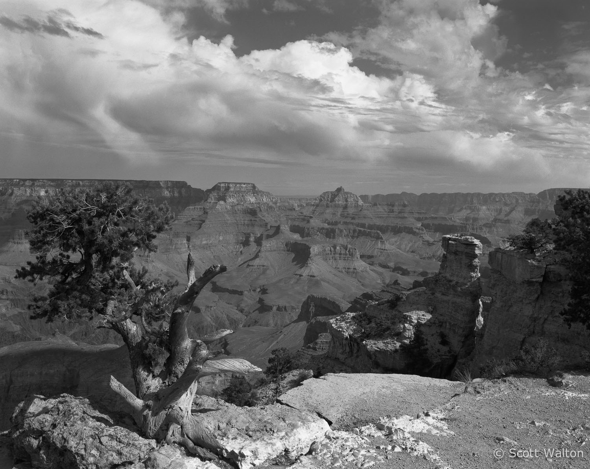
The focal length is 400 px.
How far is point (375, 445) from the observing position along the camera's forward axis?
9531 millimetres

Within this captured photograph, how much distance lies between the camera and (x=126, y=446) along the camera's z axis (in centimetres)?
882

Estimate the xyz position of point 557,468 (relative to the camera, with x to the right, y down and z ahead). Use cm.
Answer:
(566, 504, 857)

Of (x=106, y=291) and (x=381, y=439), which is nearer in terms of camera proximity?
(x=381, y=439)

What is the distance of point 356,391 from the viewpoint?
13219mm

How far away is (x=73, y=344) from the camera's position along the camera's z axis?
30.5 m

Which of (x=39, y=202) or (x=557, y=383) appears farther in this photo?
(x=39, y=202)

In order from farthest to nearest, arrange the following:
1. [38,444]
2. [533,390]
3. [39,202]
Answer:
[39,202] > [533,390] > [38,444]

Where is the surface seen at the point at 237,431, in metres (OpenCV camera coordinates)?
(-1.39, 4.74, 9.59)

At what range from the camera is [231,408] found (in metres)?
10.9

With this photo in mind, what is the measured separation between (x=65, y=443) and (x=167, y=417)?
2341mm

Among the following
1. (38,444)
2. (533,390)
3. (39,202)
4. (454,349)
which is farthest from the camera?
(454,349)

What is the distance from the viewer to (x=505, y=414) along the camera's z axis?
11180mm

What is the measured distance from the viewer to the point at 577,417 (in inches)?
425

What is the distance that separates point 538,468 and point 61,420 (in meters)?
11.0

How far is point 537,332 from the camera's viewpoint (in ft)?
64.1

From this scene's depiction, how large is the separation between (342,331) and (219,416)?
1717 centimetres

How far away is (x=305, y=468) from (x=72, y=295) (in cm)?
1265

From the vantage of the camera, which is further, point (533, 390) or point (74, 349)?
point (74, 349)

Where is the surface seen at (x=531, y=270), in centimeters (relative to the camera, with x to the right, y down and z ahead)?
(1165, 175, 1959)

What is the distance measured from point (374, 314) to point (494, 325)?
8.36 meters

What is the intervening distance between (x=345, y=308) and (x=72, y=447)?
228ft

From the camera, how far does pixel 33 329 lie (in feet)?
246
